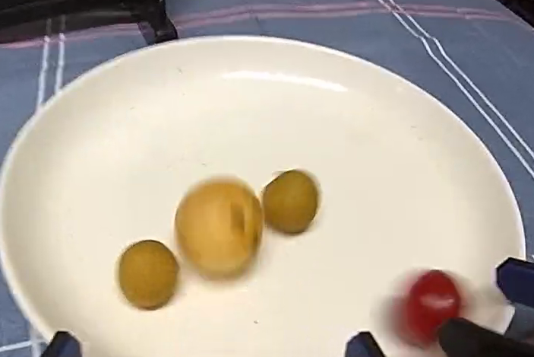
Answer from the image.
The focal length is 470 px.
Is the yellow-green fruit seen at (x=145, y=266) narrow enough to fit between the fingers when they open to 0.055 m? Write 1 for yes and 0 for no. 1
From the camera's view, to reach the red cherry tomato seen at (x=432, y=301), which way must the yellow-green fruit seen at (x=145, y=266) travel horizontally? Right.
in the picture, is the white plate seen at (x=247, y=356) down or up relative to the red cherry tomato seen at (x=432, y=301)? Down.
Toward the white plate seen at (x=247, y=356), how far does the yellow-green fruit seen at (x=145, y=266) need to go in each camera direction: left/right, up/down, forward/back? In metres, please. Right 0.040 m, then down 0.035 m, then back 0.002 m.
